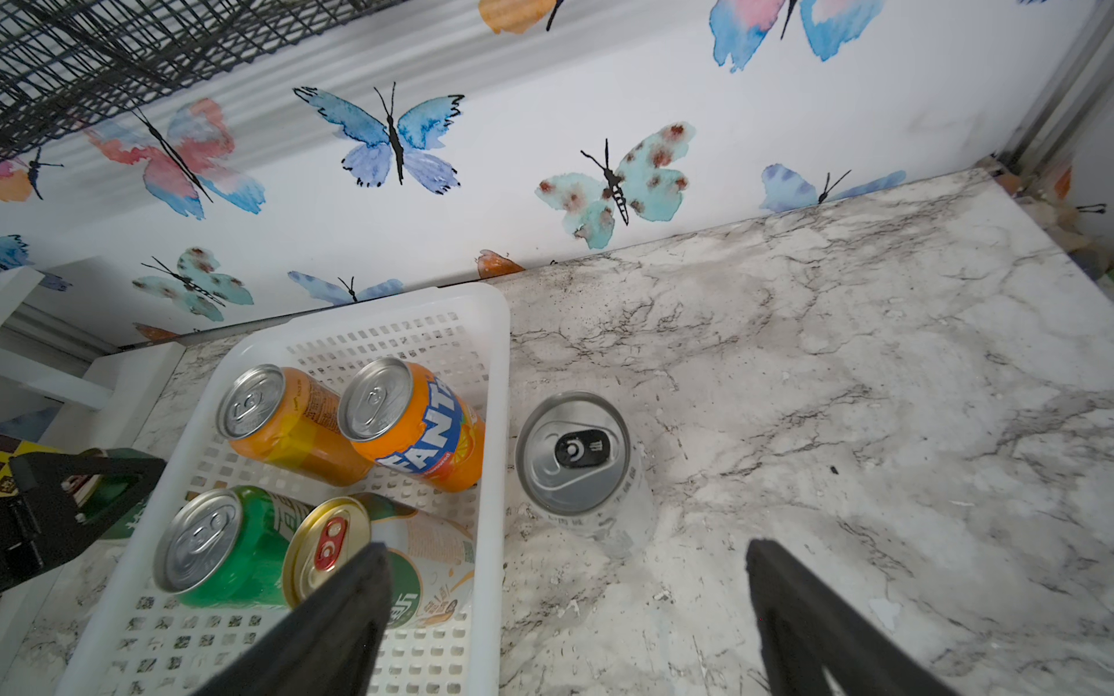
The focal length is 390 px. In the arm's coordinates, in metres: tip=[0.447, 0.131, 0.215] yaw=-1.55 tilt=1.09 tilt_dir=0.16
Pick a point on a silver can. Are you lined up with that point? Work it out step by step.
Silver can: at (573, 459)
Spot straight below the gripper: (638, 614)
Gap right in the picture ≈ -0.010 m
Gap up in the picture ≈ 0.047 m
Picture right, in the arm's axes = (cos(yaw), sin(yaw)) = (cos(-1.55), sin(-1.55)) = (0.021, -1.000)
Picture up, in the arm's axes = (-sin(yaw), cos(yaw)) = (1.000, 0.021)
Move = gap right × picture right + gap up × picture up = -0.010 × (0.021, -1.000) + 0.047 × (1.000, 0.021) = (0.047, 0.011) m
Target = tip + move = (0.447, 0.131) + (0.047, 0.011) = (0.494, 0.142) m
Length of the move = √(0.047² + 0.011²) = 0.048 m
Lined up (within 0.02 m)? 0.048 ≥ 0.02, so no
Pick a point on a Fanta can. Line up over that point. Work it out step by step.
Fanta can: at (422, 434)
Spot straight below the gripper: (638, 614)
Gap right in the picture ≈ -0.117 m
Gap up in the picture ≈ 0.085 m
Picture right, in the arm's axes = (cos(yaw), sin(yaw)) = (cos(-1.55), sin(-1.55)) = (0.021, -1.000)
Picture up, in the arm's axes = (-sin(yaw), cos(yaw)) = (1.000, 0.021)
Move = gap right × picture right + gap up × picture up = -0.117 × (0.021, -1.000) + 0.085 × (1.000, 0.021) = (0.083, 0.119) m
Target = tip + move = (0.447, 0.131) + (0.083, 0.119) = (0.530, 0.250) m
Length of the move = √(0.083² + 0.119²) = 0.145 m
Lined up before the move (within 0.02 m)? 0.145 ≥ 0.02, so no
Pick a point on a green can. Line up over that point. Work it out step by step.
Green can: at (210, 548)
Spot straight below the gripper: (638, 614)
Gap right in the picture ≈ -0.231 m
Gap up in the picture ≈ 0.024 m
Picture right, in the arm's axes = (cos(yaw), sin(yaw)) = (cos(-1.55), sin(-1.55)) = (0.021, -1.000)
Picture up, in the arm's axes = (-sin(yaw), cos(yaw)) = (1.000, 0.021)
Move = gap right × picture right + gap up × picture up = -0.231 × (0.021, -1.000) + 0.024 × (1.000, 0.021) = (0.019, 0.232) m
Target = tip + move = (0.447, 0.131) + (0.019, 0.232) = (0.466, 0.363) m
Length of the move = √(0.019² + 0.232²) = 0.233 m
Lined up before the move (within 0.02 m)? 0.233 ≥ 0.02, so no
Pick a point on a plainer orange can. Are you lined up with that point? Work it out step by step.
Plainer orange can: at (283, 428)
Spot straight below the gripper: (638, 614)
Gap right in the picture ≈ -0.224 m
Gap up in the picture ≈ 0.097 m
Picture right, in the arm's axes = (cos(yaw), sin(yaw)) = (cos(-1.55), sin(-1.55)) = (0.021, -1.000)
Picture up, in the arm's axes = (-sin(yaw), cos(yaw)) = (1.000, 0.021)
Move = gap right × picture right + gap up × picture up = -0.224 × (0.021, -1.000) + 0.097 × (1.000, 0.021) = (0.092, 0.226) m
Target = tip + move = (0.447, 0.131) + (0.092, 0.226) = (0.539, 0.357) m
Length of the move = √(0.092² + 0.226²) = 0.244 m
Lined up (within 0.02 m)? 0.244 ≥ 0.02, so no
